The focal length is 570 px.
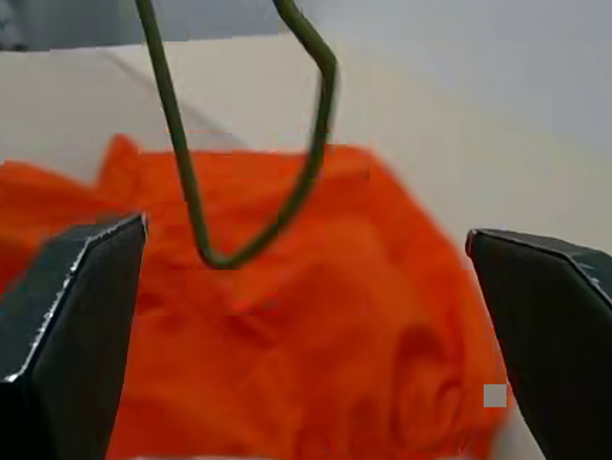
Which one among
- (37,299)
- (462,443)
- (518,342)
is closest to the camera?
(37,299)

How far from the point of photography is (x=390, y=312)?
0.249 m

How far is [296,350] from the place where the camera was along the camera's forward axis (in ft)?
0.798

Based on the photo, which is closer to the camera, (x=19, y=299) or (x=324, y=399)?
(x=19, y=299)

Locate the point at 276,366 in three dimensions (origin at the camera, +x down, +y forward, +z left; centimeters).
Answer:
(5.7, 23.9, 1.3)

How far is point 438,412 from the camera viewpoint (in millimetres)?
226

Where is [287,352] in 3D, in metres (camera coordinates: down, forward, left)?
(0.052, 0.244, 0.008)

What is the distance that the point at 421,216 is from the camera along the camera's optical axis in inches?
14.67

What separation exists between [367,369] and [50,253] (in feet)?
0.573

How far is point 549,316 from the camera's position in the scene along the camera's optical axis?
0.263 ft

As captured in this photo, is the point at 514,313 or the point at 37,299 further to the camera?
the point at 514,313

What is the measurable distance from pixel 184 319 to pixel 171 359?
2.5 centimetres

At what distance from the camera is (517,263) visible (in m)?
0.090

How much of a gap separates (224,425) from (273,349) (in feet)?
0.147

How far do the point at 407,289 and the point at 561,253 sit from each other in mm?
191

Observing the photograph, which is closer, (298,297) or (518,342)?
(518,342)

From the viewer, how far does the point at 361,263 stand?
0.274 meters

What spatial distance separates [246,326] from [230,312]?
10 millimetres

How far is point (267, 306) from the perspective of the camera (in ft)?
0.850

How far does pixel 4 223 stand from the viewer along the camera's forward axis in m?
0.290

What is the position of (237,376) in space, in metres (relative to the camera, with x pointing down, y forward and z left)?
(0.060, 0.233, 0.028)

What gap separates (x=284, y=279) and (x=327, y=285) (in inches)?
0.82

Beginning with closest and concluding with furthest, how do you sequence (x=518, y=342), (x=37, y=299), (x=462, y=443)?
(x=37, y=299) → (x=518, y=342) → (x=462, y=443)
